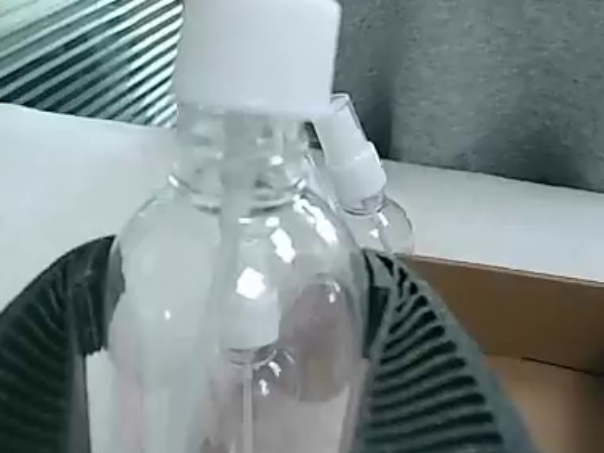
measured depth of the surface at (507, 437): 0.09 meters.
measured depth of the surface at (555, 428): 0.34 meters.
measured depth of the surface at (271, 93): 0.10 meters.
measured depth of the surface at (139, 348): 0.12 meters.
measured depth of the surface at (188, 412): 0.12 meters.
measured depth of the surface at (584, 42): 0.47 meters.
